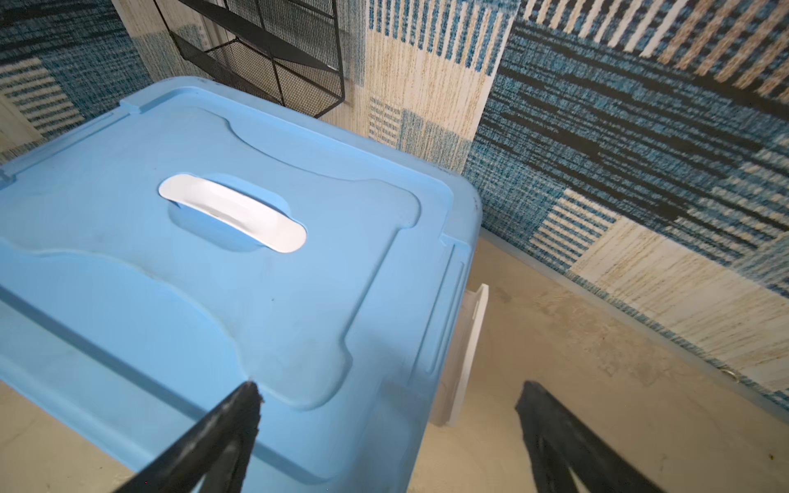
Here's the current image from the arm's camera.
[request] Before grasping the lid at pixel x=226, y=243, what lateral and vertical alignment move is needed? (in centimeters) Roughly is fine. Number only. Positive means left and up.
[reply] [+10, +1]
